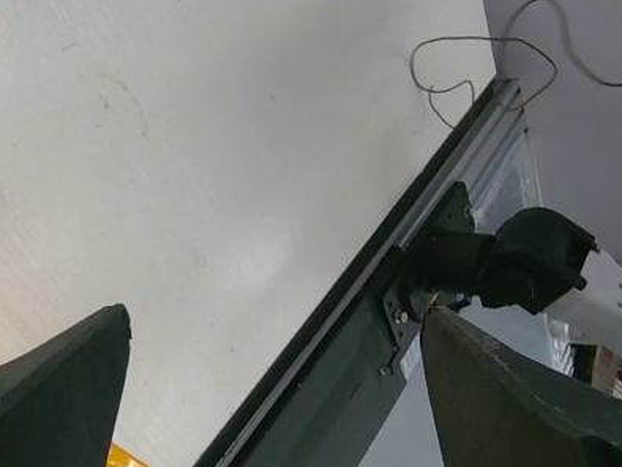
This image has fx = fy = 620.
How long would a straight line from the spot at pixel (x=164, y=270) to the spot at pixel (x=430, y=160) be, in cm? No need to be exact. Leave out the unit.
36
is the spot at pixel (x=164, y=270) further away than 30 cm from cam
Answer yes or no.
Yes.
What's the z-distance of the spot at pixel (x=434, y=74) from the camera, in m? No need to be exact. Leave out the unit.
0.64
